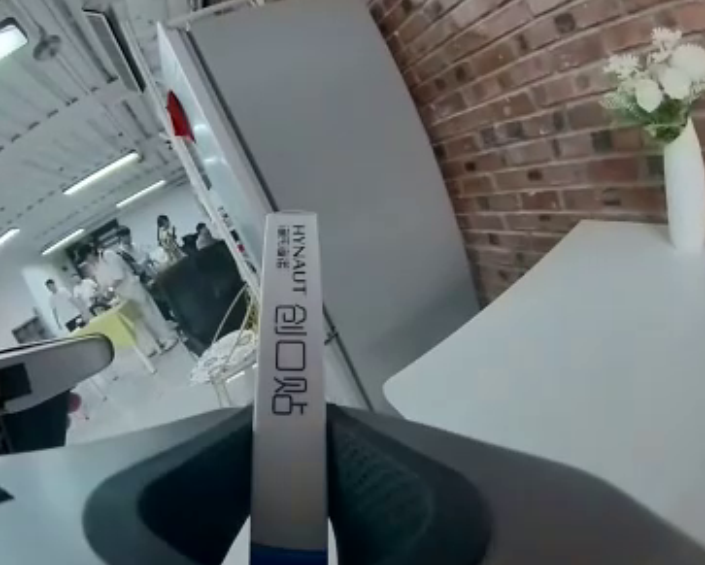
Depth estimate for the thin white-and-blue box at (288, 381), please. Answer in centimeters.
Looks like 9.2 centimeters.
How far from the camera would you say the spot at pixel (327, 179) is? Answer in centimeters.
Roughly 66.7 centimeters from the viewpoint.
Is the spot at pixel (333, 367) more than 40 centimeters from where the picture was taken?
Yes
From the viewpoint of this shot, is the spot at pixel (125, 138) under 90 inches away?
No
